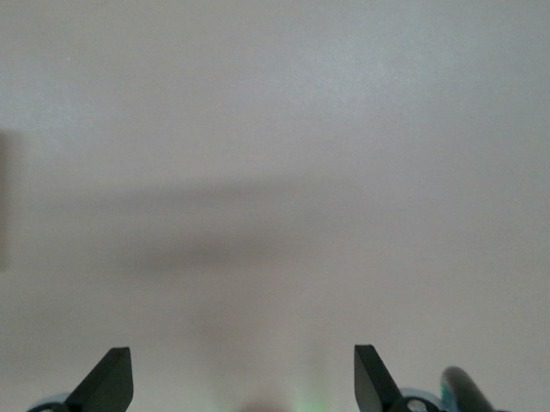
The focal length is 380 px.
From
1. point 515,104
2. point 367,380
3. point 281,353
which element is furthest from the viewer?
point 281,353

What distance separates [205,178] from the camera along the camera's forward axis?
24.21 inches

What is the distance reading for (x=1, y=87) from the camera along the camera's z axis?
1.972ft

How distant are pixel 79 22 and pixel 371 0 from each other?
0.437 metres

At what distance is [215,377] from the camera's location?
27.51 inches

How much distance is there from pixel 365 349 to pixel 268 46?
0.517 meters

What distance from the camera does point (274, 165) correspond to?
603 mm

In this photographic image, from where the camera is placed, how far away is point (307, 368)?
2.238 feet

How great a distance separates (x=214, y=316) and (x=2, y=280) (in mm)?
401

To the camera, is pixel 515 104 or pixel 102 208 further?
pixel 102 208

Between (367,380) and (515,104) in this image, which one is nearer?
(367,380)

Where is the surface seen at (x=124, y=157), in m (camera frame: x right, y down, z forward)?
(-0.246, -0.079, 0.615)

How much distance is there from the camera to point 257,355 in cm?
68.3

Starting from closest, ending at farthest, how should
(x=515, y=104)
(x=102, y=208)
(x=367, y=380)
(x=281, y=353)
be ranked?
(x=367, y=380) → (x=515, y=104) → (x=102, y=208) → (x=281, y=353)

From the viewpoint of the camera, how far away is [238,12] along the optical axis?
21.91 inches

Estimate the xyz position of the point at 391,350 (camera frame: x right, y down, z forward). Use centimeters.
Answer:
(20.5, 25.7, 66.4)

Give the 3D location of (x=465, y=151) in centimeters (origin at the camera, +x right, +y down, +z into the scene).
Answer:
(29.1, -8.3, 58.1)

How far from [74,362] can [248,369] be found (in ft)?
1.113

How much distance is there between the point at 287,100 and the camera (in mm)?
580

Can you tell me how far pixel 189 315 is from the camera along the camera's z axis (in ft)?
2.206

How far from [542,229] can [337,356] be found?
1.298 ft

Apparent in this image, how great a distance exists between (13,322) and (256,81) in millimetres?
637

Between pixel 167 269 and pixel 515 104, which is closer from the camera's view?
pixel 515 104
